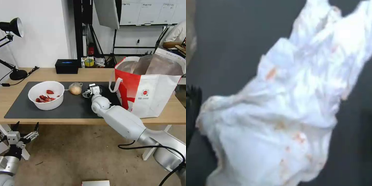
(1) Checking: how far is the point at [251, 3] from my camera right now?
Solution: Around 0.173 m.
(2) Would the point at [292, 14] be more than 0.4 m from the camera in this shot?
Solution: nope
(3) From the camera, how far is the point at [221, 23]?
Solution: Roughly 0.160 m from the viewpoint.
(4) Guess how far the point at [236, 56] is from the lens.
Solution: 0.147 m.
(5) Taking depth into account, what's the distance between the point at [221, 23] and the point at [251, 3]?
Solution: Somewhere around 0.027 m.
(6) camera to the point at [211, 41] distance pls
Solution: About 0.152 m from the camera.
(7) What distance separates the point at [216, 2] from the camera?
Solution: I'd estimate 0.171 m.
